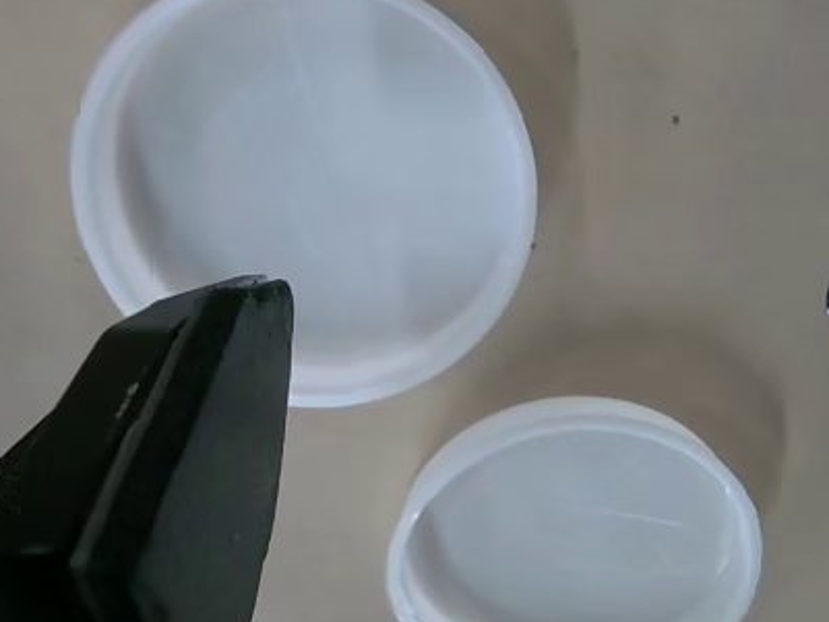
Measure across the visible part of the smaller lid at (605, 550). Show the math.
Physical span ≈ 6.1 cm
Opposite edges: (389, 550), (761, 550)
Span in pixels = 761 - 389 = 372 px
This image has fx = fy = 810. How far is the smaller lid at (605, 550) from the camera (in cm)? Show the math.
Depth = focal length * physical span / span in pixels = 810 * 6.1 / 372 = 13.3 cm
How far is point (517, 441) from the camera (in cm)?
12.3
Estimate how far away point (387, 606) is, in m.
0.14
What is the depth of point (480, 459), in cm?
12.5
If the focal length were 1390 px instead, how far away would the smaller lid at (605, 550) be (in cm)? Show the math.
Depth = focal length * physical span / span in pixels = 1390 * 6.1 / 372 = 22.8 cm
